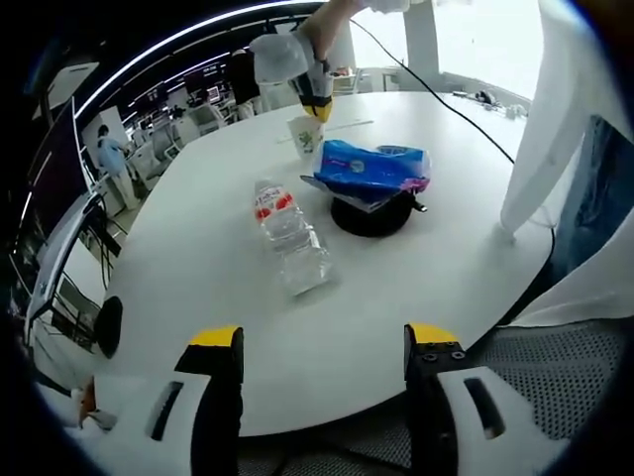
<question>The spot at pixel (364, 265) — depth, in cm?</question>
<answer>21.4 cm</answer>
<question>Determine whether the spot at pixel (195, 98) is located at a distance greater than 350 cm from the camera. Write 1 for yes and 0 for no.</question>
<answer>0</answer>
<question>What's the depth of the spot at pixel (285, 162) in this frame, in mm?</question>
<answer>417 mm</answer>
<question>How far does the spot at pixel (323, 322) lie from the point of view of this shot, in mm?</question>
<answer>177 mm</answer>
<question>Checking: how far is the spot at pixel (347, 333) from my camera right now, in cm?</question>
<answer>16.6 cm</answer>
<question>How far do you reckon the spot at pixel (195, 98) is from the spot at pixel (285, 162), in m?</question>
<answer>2.673 m</answer>
